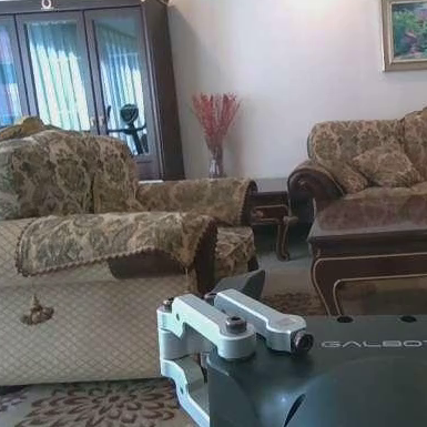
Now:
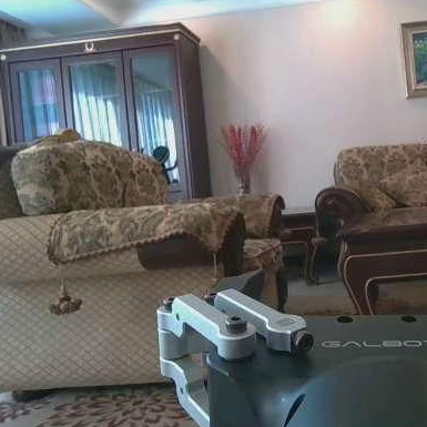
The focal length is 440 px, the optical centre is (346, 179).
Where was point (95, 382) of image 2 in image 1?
[72, 378]
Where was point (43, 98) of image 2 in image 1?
out of view
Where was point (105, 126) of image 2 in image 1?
[69, 88]
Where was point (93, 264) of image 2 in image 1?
[64, 275]
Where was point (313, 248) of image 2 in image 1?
[284, 227]
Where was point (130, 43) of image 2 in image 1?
[92, 3]
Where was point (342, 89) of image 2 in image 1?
[317, 59]
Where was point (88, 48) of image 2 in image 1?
[45, 5]
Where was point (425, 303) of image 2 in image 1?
[390, 288]
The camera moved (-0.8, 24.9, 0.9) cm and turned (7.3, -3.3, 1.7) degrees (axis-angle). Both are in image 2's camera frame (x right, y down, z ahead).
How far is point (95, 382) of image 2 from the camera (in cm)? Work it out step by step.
In image 1: (72, 378)
Lens distortion: small
Corrected for the turn = (72, 378) rotated by (-7.3, 3.3, -1.7) degrees = (96, 450)
Parallax in y = 450 − 382 = 68 px
Pixels from centre = 450 − 179 = 271 px
Depth = (focal length × move down − pixels from centre × move ahead) ÷ parallax = (440 × 24.9 − 271 × 0.9) ÷ 68 = (10956 − 243.9) ÷ 68 = 10712.1 ÷ 68 = 157.5 cm
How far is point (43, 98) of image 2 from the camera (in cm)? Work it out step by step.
In image 1: out of view, so can't triangulate
Depth ≈ 358.8 cm
